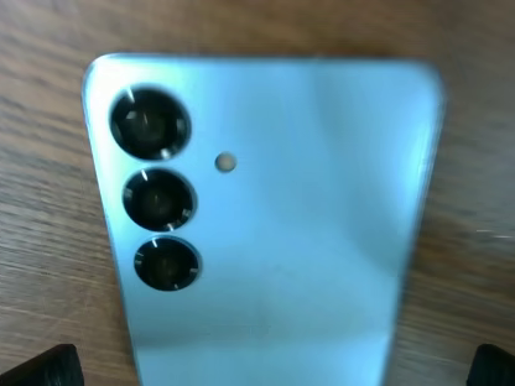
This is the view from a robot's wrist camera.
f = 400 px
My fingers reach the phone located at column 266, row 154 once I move 2 millimeters left, 48 millimeters up and 11 millimeters forward.
